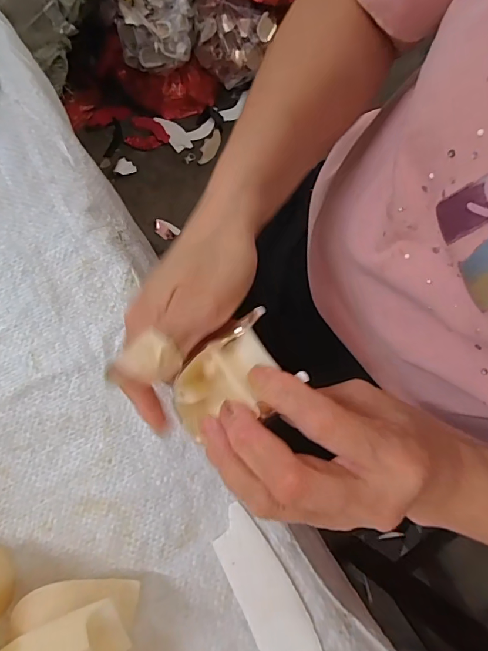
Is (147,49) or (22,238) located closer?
(22,238)

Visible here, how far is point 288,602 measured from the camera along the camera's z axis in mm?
245

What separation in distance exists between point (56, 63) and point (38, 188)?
0.722 metres

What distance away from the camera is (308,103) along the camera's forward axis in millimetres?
234

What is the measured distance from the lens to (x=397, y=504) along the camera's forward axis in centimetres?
17.2

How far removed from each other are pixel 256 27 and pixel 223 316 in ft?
3.247

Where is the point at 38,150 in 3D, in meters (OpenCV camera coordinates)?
(-0.149, -0.126, 0.276)

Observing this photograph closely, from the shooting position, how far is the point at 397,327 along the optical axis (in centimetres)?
26.0

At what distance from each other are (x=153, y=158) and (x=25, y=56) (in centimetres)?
77.3

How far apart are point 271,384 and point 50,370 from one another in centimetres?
15.5

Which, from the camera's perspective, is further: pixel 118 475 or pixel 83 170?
pixel 83 170

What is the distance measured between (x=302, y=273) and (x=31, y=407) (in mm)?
252

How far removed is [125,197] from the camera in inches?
39.06

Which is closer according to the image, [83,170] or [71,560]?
[71,560]

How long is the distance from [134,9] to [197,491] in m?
0.992

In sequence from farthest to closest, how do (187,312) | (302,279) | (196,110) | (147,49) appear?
(196,110) > (147,49) > (302,279) > (187,312)

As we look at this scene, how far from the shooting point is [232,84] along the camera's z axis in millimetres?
1004

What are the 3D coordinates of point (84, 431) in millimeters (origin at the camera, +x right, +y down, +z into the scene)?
(-103, 67, 252)

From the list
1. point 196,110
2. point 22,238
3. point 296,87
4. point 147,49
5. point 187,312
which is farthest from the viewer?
point 196,110

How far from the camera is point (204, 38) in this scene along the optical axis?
914 millimetres

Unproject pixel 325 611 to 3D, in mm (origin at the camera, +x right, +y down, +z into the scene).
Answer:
(46, 170, 252)

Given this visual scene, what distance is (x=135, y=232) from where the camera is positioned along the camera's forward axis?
0.300 m

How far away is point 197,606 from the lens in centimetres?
24.3
